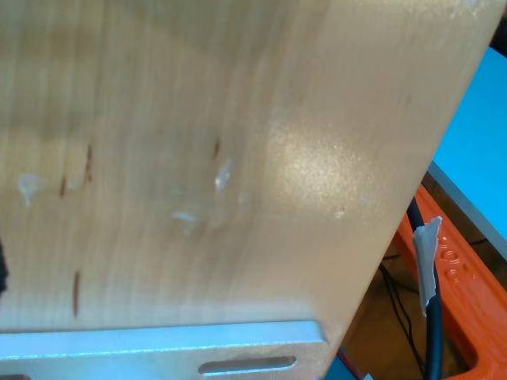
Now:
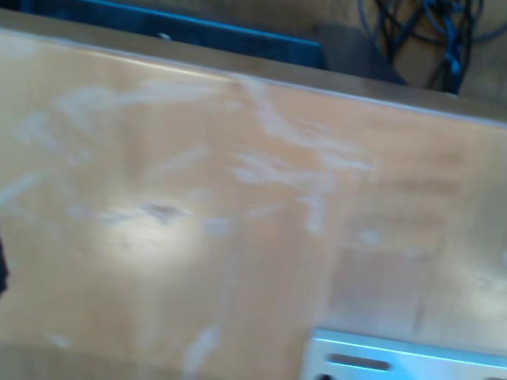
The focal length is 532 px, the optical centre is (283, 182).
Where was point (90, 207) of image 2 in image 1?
out of view
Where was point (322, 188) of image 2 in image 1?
out of view
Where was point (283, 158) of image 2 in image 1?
out of view
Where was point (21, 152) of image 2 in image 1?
out of view
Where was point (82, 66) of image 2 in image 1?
out of view
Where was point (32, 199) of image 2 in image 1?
out of view
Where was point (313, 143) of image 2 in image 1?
out of view
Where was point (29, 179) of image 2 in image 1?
out of view
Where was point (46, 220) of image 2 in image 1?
out of view
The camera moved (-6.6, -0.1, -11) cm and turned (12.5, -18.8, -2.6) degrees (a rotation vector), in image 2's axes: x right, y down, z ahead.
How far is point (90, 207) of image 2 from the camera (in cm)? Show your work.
Match in image 1: out of view, so can't triangulate
Estimated depth ≈ 23.4 cm
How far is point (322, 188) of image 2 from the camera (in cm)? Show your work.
Match in image 1: out of view, so can't triangulate
Estimated depth ≈ 22.6 cm
